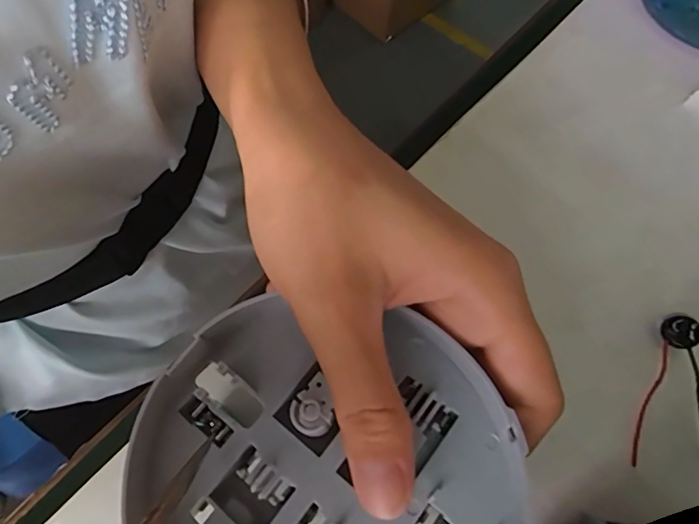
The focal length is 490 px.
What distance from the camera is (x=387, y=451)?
0.427 ft

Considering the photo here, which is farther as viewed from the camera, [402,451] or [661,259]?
[661,259]

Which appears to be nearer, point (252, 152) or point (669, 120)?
point (252, 152)

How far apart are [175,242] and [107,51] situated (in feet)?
0.495

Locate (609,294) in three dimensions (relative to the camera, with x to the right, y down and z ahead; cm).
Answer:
(10.2, 1.3, 20.4)

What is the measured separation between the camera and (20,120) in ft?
0.464

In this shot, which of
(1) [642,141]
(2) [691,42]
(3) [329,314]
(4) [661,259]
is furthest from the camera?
(2) [691,42]

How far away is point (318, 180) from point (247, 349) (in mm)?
60

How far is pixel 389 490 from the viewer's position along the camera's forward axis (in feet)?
0.423

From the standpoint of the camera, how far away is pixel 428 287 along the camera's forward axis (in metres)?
0.136

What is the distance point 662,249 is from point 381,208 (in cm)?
13.8

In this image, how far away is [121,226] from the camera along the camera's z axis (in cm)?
24.7

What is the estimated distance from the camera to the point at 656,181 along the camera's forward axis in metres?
0.219

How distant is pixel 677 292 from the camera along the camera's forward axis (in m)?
0.202

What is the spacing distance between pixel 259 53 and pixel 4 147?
0.281 feet

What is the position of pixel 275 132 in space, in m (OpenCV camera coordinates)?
(-0.021, -0.037, 0.138)

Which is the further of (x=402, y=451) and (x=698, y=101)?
(x=698, y=101)

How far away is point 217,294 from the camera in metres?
0.342

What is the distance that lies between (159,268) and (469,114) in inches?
7.44

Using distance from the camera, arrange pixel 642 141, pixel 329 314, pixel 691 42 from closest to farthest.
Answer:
pixel 329 314 < pixel 642 141 < pixel 691 42

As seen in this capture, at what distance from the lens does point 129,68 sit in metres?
0.162

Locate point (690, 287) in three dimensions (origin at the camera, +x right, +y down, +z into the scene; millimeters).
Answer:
(131, 10, 203)
